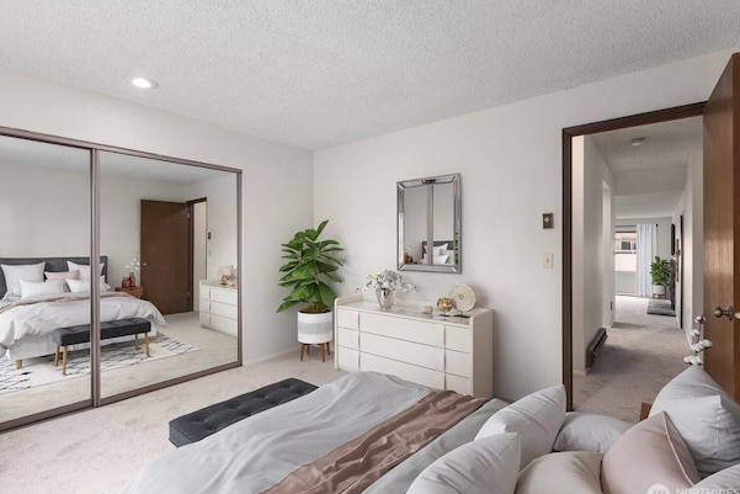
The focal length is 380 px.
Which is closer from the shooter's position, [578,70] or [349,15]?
[349,15]

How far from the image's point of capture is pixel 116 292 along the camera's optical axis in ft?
10.6

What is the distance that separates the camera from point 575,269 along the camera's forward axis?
4036 millimetres

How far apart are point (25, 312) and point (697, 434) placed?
3.92 metres

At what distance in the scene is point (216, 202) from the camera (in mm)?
3906

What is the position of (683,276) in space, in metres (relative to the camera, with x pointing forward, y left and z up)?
(5.82, -4.82, -0.46)

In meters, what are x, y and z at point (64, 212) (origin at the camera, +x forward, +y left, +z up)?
(2.95, 2.41, 0.27)

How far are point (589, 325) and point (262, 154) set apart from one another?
424 centimetres

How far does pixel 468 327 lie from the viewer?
3010 millimetres

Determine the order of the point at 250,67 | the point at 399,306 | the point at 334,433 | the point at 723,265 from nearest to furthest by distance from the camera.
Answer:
the point at 334,433 < the point at 723,265 < the point at 250,67 < the point at 399,306

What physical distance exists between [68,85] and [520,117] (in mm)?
3592

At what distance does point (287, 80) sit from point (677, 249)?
8.16 metres

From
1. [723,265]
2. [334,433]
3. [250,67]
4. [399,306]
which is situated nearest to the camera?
[334,433]

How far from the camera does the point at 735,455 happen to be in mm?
934

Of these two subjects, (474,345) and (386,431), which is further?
(474,345)

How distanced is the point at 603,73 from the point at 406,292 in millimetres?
2483

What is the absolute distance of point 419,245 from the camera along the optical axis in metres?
3.88

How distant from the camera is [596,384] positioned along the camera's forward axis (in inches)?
142

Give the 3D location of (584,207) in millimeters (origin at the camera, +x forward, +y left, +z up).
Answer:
(4039, -2284, 418)

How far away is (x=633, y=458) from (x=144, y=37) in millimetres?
2954

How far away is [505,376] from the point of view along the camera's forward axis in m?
3.30

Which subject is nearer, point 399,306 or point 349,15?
point 349,15

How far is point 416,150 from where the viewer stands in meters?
3.90
